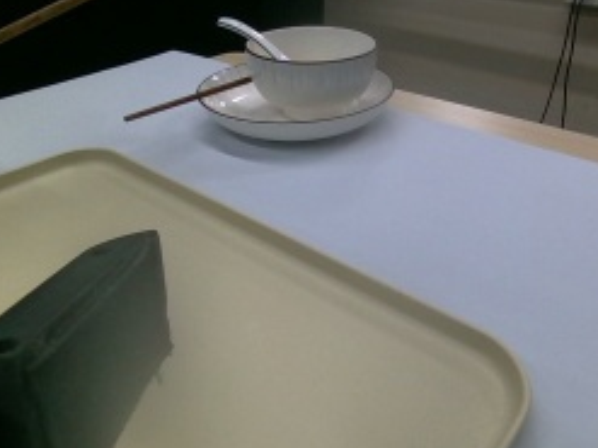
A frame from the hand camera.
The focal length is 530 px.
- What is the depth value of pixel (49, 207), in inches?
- 14.9 inches
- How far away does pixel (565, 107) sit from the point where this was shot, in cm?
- 147.6 centimeters
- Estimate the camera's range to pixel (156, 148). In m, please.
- 0.462 meters
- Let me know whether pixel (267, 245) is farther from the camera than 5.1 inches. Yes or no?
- yes
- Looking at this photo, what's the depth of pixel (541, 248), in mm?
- 311 millimeters
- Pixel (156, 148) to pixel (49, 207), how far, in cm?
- 11.0 centimeters
